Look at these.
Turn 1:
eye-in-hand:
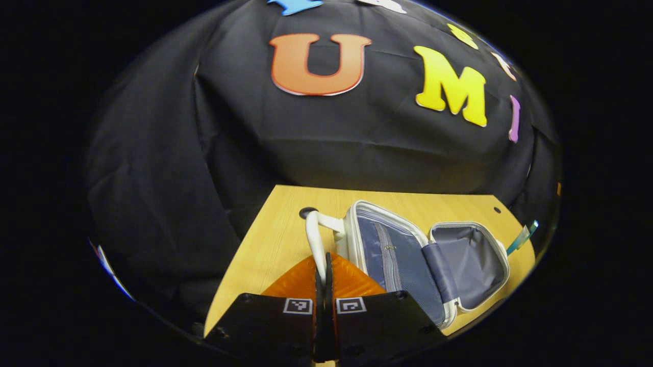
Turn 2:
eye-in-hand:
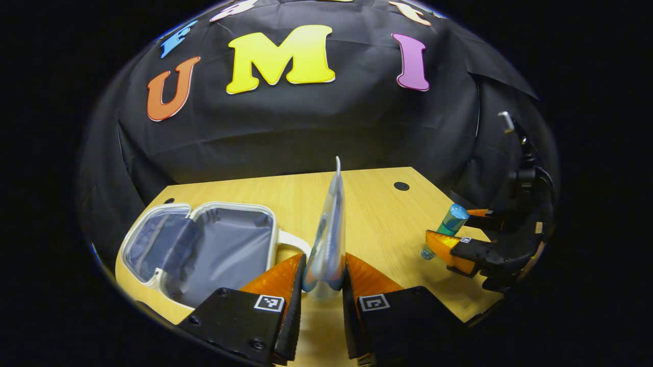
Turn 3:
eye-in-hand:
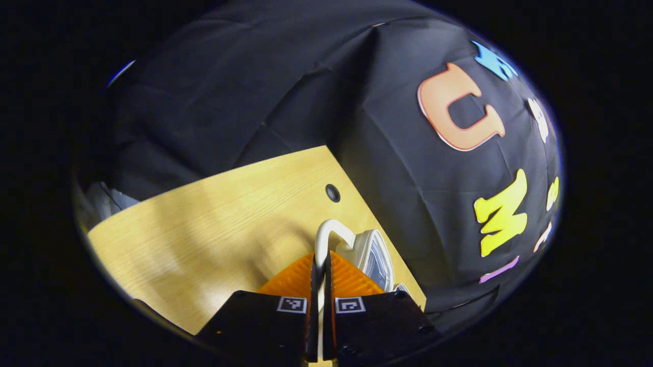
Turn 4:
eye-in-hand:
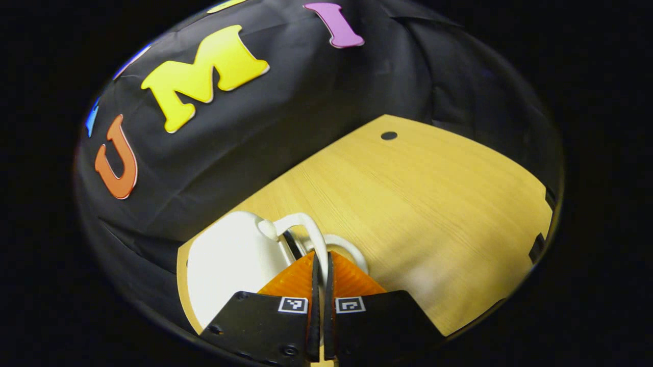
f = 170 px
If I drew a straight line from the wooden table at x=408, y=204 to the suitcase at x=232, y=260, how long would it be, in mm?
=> Approx. 308 millimeters.
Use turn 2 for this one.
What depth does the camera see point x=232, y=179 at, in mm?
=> Approx. 546 millimeters.
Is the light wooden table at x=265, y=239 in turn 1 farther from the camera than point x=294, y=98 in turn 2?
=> No.
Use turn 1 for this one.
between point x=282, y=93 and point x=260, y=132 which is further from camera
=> Point x=260, y=132.
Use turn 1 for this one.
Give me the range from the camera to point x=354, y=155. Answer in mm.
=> Approx. 482 millimeters.
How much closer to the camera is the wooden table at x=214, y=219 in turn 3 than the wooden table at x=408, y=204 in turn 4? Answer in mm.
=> 127 millimeters.
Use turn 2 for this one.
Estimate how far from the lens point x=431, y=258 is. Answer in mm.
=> Approx. 252 millimeters.
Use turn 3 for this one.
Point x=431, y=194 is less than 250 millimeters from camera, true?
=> No.
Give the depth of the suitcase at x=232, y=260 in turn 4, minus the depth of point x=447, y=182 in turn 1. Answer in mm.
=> -372 millimeters.
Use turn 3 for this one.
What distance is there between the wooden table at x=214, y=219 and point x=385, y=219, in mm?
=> Approx. 506 millimeters.
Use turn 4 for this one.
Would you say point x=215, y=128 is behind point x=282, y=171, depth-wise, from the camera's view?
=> No.
